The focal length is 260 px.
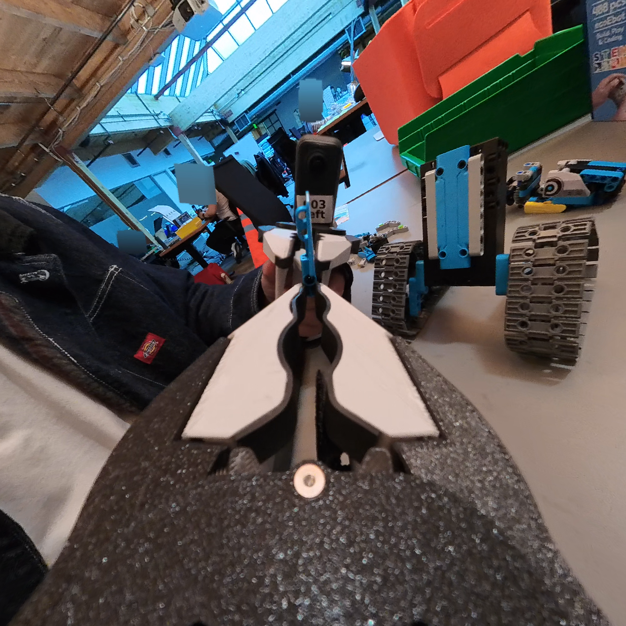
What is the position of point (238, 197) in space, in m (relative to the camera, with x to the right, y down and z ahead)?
(-0.337, -0.525, 1.189)

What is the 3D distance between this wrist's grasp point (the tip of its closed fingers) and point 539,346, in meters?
0.162

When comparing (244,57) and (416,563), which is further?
(244,57)

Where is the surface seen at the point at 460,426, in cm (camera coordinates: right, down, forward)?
(3.7, 2.8, 6.5)

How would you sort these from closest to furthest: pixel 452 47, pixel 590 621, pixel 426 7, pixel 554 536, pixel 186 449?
pixel 590 621 → pixel 186 449 → pixel 554 536 → pixel 426 7 → pixel 452 47

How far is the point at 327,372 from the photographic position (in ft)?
0.994

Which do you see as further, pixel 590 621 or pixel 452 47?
pixel 452 47

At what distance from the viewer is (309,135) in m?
0.251

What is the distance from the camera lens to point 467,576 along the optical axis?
1.58 inches

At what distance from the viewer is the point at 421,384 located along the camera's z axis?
76 mm

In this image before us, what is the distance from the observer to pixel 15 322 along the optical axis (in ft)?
0.816

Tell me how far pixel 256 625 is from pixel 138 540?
23mm

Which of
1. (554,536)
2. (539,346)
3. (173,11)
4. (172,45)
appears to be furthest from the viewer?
(172,45)

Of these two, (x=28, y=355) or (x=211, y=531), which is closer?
(x=211, y=531)

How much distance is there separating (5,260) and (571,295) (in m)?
0.484

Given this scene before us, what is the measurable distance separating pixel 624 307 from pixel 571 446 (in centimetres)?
11.9

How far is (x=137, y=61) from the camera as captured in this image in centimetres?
390.9

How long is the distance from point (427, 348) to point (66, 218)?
45.5cm

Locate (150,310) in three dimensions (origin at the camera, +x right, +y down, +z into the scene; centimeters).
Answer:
(-21.1, -0.3, 34.2)

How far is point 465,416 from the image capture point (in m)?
0.068

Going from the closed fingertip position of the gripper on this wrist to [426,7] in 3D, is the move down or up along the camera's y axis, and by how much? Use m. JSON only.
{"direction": "up", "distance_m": 0.550}

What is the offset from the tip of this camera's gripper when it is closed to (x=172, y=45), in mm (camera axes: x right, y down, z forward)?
(-2449, -4637, 4421)

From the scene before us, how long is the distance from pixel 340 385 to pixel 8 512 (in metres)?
0.329

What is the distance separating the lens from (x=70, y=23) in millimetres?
3085

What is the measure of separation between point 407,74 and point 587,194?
19.62 inches

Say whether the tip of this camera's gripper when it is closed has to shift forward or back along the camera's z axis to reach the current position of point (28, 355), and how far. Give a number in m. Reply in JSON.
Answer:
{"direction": "forward", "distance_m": 0.099}

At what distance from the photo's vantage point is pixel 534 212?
0.311 meters
